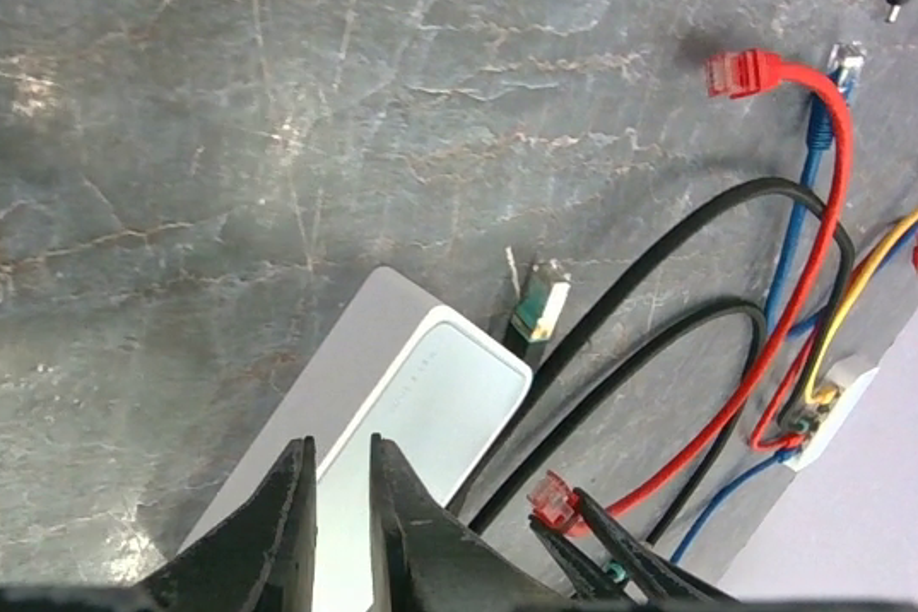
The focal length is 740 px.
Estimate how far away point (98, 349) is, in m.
0.149
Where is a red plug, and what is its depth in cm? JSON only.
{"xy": [741, 72], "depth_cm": 24.0}
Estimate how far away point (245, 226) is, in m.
0.155
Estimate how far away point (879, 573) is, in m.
0.805
